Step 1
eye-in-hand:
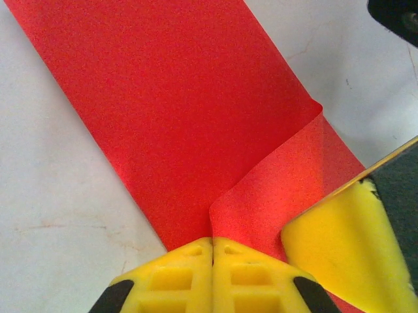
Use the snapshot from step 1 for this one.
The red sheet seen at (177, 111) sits 10.6 centimetres from the camera.
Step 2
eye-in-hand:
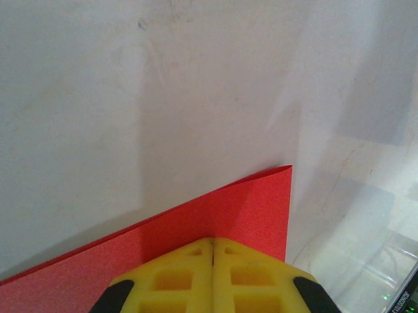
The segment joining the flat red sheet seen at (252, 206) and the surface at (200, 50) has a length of 6.0 centimetres.
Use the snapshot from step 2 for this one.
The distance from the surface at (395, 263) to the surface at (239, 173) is 30.2 centimetres.
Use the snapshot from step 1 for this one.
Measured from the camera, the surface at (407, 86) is 16.0 centimetres away.
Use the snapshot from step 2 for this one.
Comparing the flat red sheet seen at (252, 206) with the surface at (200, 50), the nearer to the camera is the surface at (200, 50).
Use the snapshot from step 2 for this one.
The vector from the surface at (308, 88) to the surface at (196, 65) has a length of 5.5 centimetres.
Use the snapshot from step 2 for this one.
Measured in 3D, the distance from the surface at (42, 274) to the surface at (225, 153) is 6.0 centimetres.
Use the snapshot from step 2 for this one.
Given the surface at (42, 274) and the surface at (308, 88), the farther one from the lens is the surface at (308, 88).
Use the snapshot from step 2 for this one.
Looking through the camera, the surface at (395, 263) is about 28.8 centimetres away.
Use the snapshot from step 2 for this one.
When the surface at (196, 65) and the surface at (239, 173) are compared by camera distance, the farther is the surface at (239, 173).
